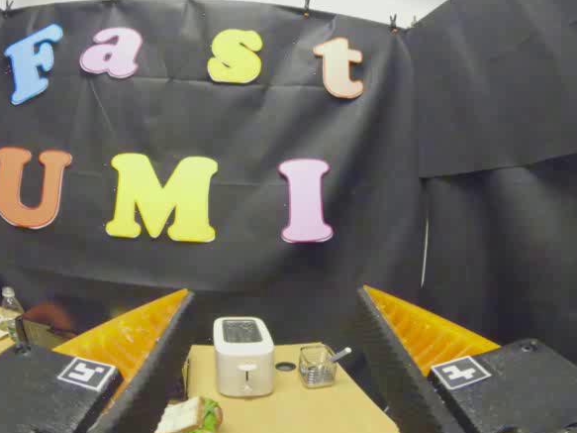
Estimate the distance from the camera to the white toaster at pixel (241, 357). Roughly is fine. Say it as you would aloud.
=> twenty-three inches
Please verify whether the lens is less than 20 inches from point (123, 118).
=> no
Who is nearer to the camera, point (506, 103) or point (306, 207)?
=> point (506, 103)
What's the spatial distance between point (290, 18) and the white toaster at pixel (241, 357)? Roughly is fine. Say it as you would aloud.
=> fifty-two inches
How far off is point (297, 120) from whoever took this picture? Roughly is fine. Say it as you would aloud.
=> forty-one inches
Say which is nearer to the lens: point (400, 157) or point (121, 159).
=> point (121, 159)
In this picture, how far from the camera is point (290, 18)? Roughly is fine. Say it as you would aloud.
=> forty-one inches
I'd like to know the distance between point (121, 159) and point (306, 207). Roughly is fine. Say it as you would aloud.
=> twenty-five inches
